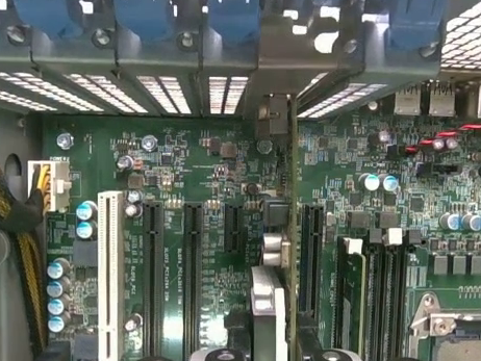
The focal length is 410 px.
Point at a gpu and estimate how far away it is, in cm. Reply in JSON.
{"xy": [268, 316], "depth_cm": 12.7}
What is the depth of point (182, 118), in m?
0.211
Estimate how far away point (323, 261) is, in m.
0.220
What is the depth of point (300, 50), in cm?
10.4
